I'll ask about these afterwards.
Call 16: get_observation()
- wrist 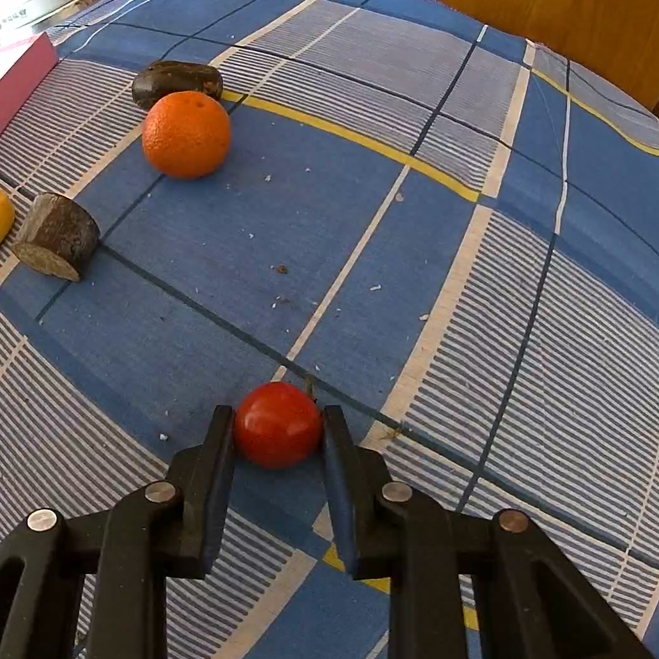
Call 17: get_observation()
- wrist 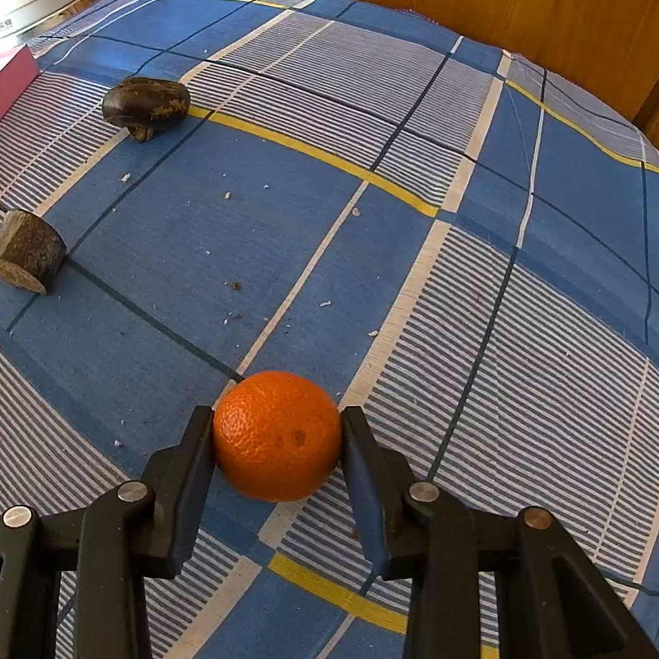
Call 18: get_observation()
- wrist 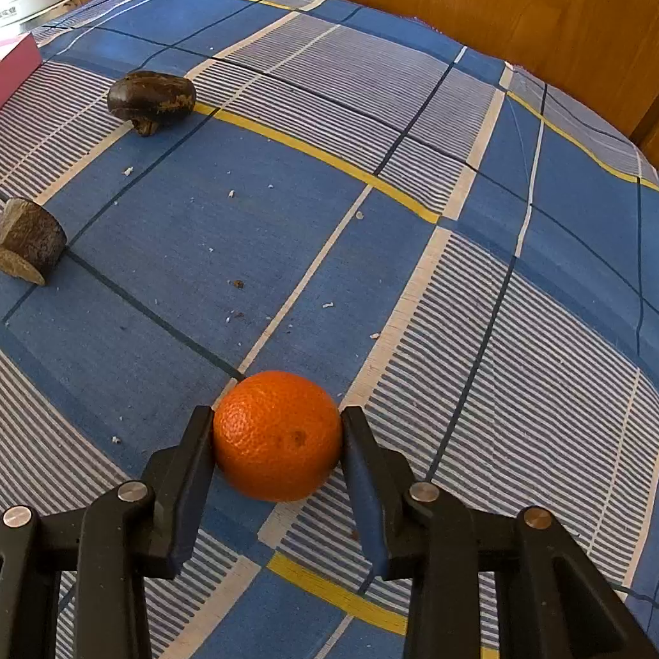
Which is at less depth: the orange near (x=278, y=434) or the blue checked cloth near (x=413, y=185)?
the orange

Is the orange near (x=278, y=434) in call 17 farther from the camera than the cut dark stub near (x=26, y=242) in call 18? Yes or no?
no

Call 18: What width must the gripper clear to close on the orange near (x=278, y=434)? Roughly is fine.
approximately 0.04 metres

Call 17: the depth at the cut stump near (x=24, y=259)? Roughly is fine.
approximately 0.13 metres

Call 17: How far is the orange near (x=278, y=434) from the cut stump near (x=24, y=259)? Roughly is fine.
approximately 0.12 metres

